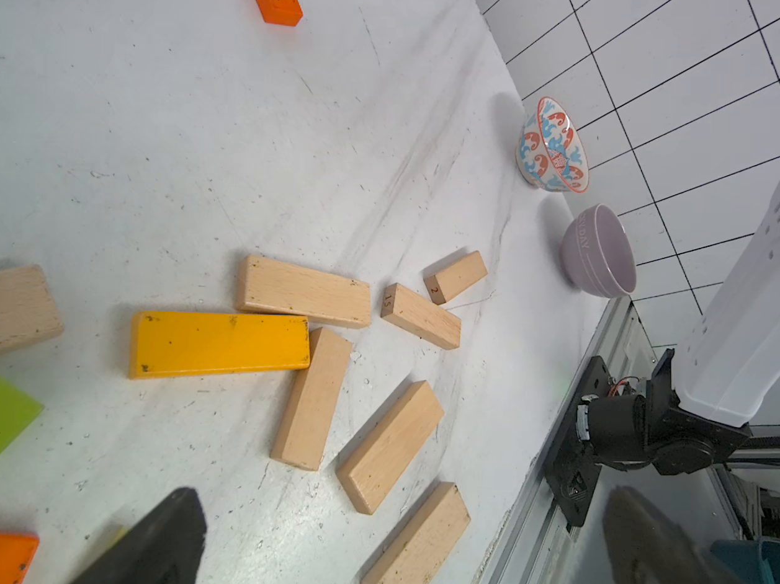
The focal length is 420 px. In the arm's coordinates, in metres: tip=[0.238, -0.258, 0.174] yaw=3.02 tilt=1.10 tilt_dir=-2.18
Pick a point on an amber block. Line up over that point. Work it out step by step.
Amber block: pixel (218, 343)
Spot straight below the gripper: (173, 489)
Offset right in the picture ≈ 0.004 m
Offset up in the picture ≈ 0.064 m
Picture right, in the arm's axes = (cos(yaw), sin(yaw)) = (cos(3.02), sin(3.02)) = (-0.993, 0.121)
Picture up, in the arm's axes = (-sin(yaw), cos(yaw)) = (-0.121, -0.993)
Move = offset right × picture right + offset up × picture up = 0.004 × (-0.993, 0.121) + 0.064 × (-0.121, -0.993) = (-0.012, -0.063) m
Goal = tip + move = (0.238, -0.258) + (-0.012, -0.063) = (0.226, -0.321) m
Distance to move = √((-0.012)² + (-0.063)²) = 0.064 m
Lined up before moving (within 0.02 m)? 0.064 ≥ 0.02, so no
